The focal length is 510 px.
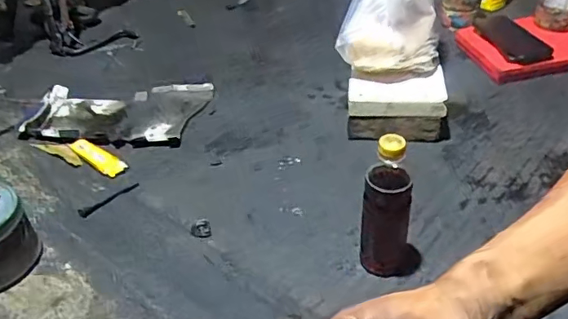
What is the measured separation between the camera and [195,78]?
106.0cm

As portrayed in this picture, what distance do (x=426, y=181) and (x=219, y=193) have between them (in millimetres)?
312

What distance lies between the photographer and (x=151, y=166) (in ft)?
2.771

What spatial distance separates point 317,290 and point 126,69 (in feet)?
2.462

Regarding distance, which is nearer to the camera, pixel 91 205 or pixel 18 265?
pixel 18 265

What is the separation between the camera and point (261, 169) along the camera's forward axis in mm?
824

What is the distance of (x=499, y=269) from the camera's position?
31.8 cm

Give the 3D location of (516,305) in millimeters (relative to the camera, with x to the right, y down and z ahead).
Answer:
(142, 89, 312)

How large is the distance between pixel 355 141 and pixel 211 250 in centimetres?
31.2

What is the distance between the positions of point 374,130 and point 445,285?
548 millimetres

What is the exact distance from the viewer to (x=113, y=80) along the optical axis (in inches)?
45.00

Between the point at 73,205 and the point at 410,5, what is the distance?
612 mm

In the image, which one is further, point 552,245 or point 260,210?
point 260,210

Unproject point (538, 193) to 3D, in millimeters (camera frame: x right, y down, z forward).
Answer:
(368, 50, 739)

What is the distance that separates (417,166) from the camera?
779mm

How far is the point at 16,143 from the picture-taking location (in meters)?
0.865

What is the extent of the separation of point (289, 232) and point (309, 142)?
20.7cm

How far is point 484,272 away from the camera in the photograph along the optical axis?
315 mm

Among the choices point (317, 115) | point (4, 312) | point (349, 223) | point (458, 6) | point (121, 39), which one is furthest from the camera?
point (121, 39)

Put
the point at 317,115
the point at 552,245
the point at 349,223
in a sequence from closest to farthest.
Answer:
the point at 552,245 → the point at 349,223 → the point at 317,115

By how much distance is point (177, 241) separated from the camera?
702 mm

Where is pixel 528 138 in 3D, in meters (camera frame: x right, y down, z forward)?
(0.397, -0.035, 0.829)

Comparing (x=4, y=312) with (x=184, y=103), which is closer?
(x=4, y=312)
